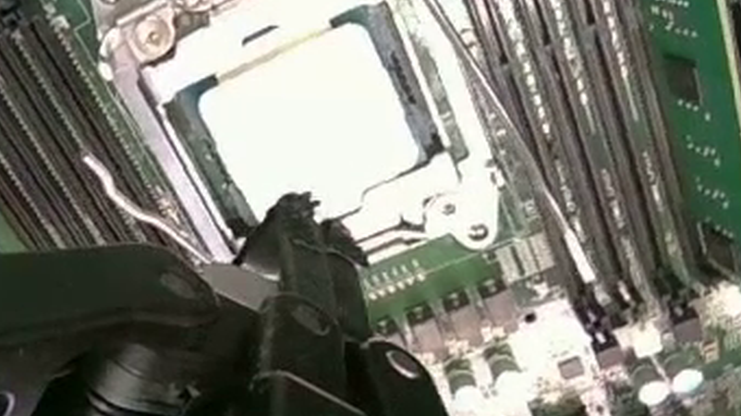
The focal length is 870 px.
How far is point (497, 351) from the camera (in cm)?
24.4
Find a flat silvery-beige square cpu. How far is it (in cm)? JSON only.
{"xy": [312, 116], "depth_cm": 20.3}
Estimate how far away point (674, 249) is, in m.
0.221
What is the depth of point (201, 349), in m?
0.112
